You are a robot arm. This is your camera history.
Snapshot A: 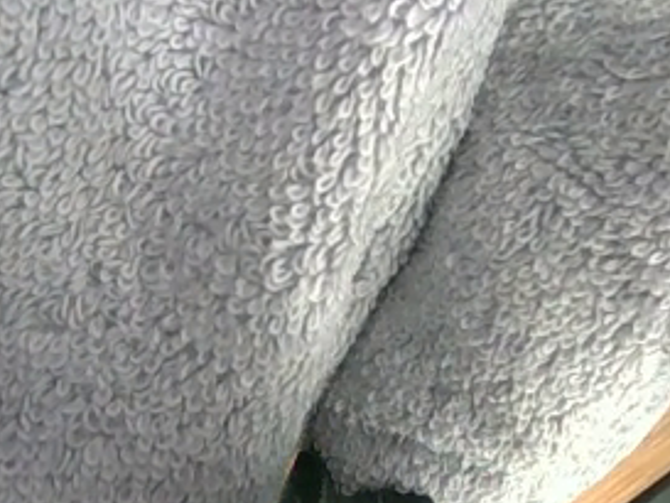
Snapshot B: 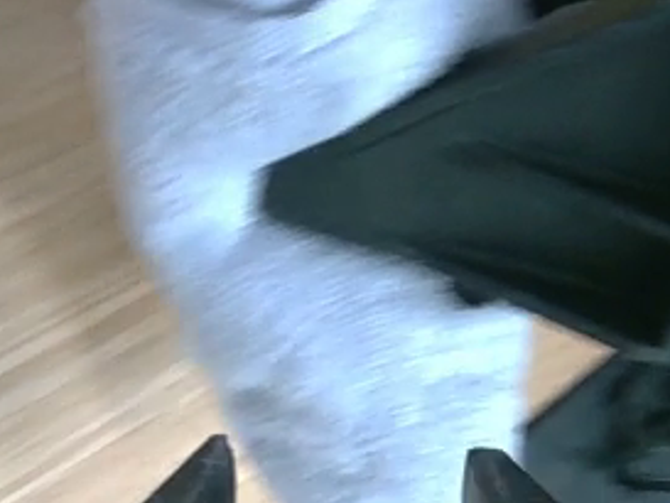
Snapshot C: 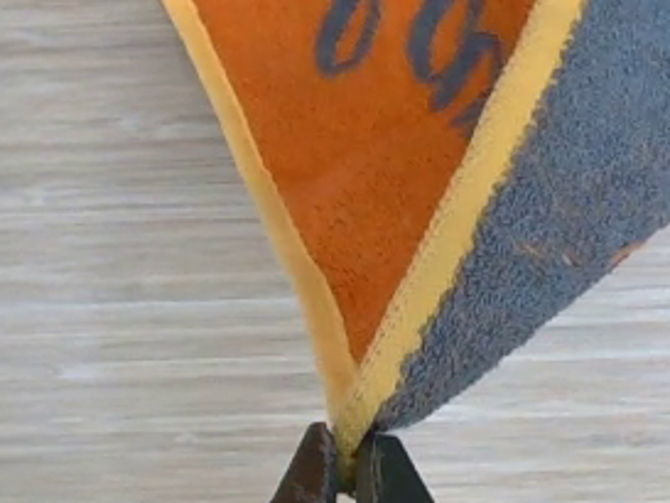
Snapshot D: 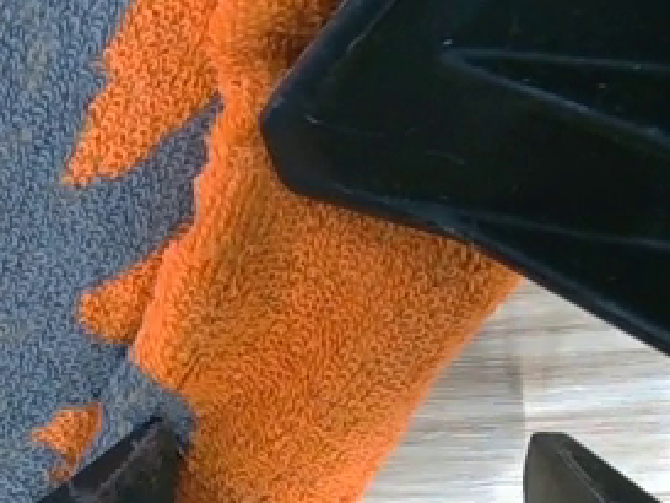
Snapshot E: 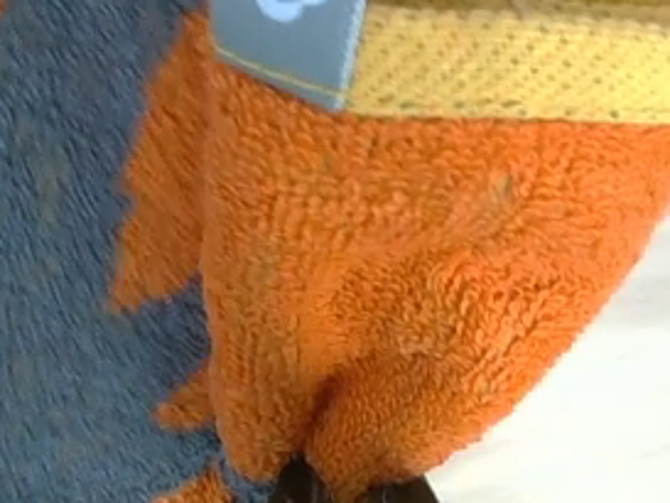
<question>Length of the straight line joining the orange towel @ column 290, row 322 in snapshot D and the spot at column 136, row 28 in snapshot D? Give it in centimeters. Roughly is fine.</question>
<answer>4 centimeters.</answer>
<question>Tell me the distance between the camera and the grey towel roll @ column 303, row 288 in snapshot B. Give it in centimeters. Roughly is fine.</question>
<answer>19 centimeters.</answer>
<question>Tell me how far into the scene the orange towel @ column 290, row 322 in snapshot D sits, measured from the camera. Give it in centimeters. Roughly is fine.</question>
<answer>13 centimeters.</answer>
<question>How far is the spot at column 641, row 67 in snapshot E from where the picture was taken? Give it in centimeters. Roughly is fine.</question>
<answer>10 centimeters.</answer>
